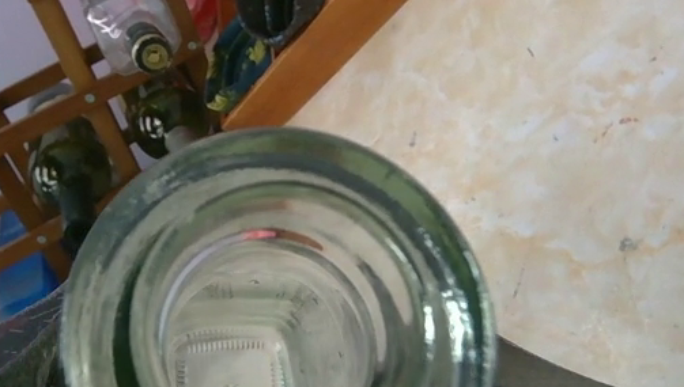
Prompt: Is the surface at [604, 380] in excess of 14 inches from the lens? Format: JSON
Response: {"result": false}

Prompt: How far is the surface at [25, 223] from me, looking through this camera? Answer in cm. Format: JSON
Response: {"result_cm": 53.5}

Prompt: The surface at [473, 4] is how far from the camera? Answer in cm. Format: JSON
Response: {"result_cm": 37.5}

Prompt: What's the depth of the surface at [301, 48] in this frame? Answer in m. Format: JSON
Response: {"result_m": 0.450}

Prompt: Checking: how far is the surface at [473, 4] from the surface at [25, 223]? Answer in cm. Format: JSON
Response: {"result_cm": 44.4}

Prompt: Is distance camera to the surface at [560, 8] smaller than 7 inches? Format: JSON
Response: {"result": false}

